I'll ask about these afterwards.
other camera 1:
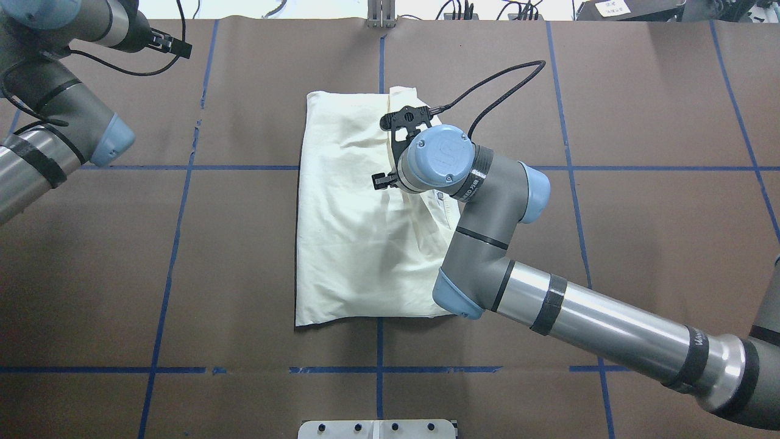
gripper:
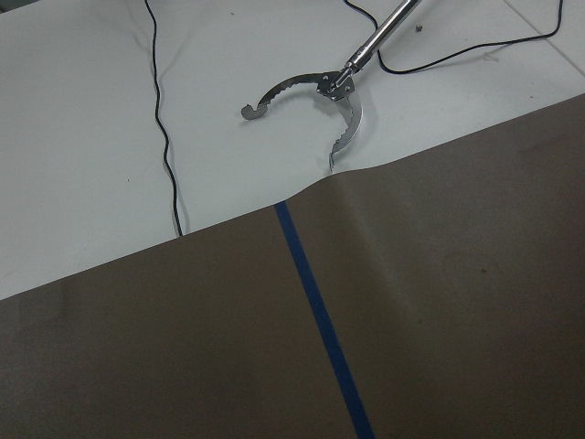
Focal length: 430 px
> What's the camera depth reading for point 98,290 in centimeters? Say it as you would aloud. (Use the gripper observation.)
thirty-five centimetres
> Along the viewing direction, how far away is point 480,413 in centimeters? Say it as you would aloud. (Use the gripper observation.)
twenty-six centimetres
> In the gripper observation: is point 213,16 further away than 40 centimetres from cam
yes
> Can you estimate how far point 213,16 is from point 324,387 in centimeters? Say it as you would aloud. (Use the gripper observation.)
sixty-two centimetres
